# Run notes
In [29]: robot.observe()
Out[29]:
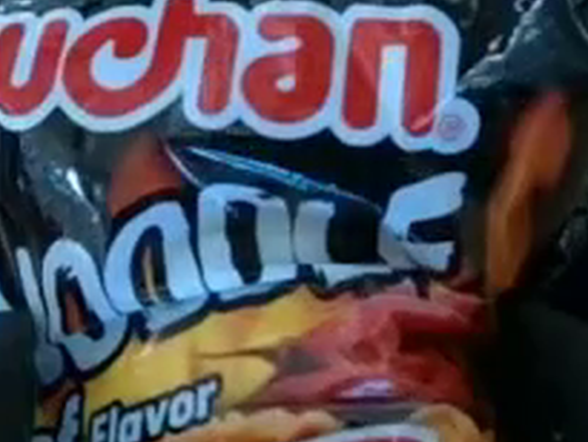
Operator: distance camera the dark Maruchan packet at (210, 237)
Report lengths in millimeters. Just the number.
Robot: 88
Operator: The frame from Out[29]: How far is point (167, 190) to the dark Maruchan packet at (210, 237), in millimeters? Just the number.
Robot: 6
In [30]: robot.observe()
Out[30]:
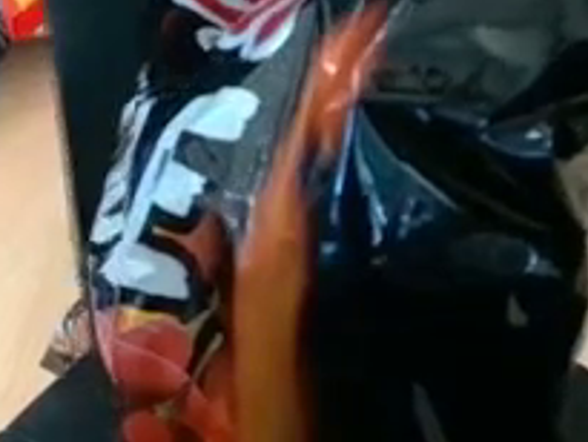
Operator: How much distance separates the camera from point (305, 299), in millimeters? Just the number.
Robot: 71
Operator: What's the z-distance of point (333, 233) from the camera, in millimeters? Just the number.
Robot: 71
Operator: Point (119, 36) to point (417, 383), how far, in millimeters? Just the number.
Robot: 52
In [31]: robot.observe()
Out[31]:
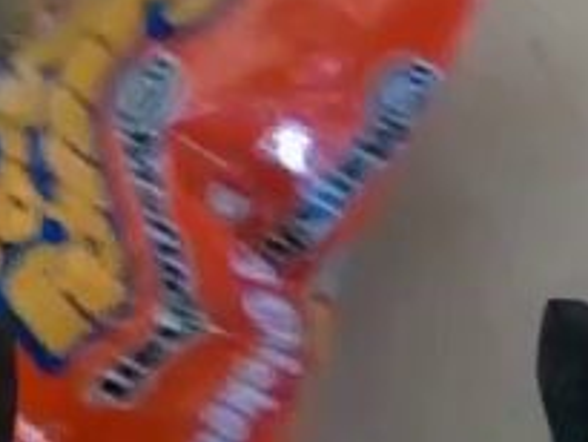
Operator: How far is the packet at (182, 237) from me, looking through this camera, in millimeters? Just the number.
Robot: 124
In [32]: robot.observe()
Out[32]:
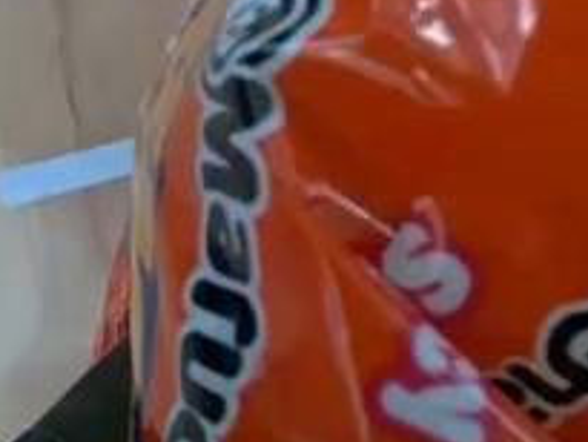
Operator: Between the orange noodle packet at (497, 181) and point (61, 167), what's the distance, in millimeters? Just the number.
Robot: 176
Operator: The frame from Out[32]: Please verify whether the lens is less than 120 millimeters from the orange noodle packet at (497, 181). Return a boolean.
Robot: true
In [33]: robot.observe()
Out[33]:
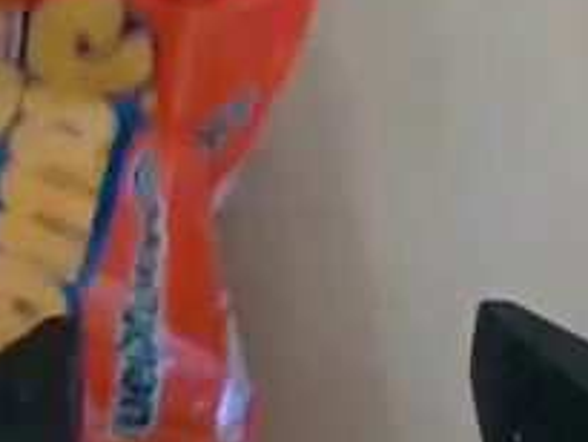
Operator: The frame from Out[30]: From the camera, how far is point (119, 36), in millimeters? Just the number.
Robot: 102
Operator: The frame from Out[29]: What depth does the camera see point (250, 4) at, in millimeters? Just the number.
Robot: 88
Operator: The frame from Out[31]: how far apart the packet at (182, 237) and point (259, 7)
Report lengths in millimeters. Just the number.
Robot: 32
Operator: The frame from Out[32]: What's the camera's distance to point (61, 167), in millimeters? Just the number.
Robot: 221
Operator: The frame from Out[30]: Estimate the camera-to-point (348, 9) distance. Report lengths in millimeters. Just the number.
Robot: 76
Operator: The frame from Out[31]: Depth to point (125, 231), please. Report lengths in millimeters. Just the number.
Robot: 127
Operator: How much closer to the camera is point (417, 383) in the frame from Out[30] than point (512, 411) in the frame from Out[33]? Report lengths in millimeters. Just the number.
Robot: 26
